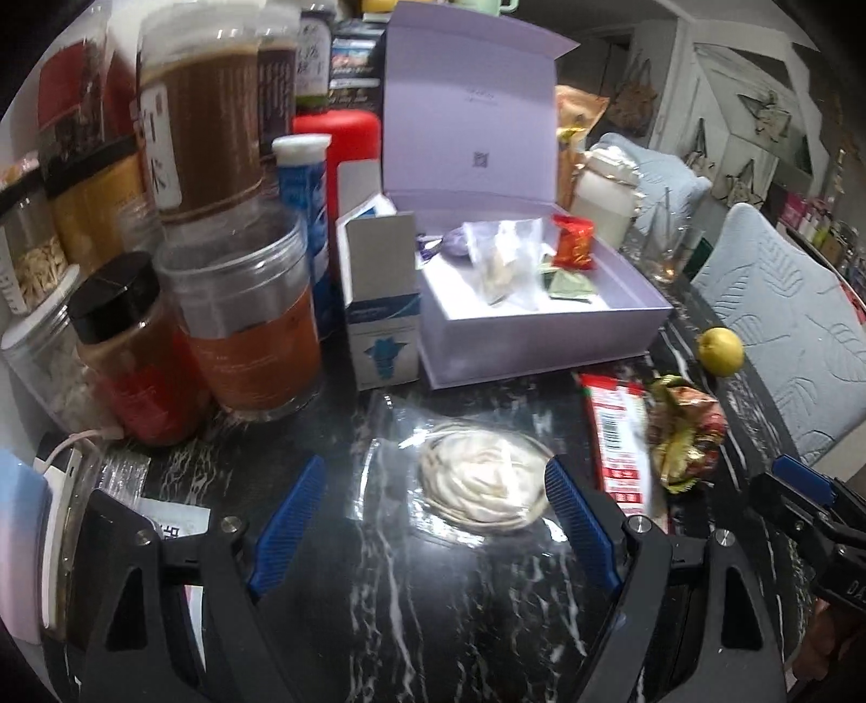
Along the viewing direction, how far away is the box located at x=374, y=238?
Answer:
13.8 cm.
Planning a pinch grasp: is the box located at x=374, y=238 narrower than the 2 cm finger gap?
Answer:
No.
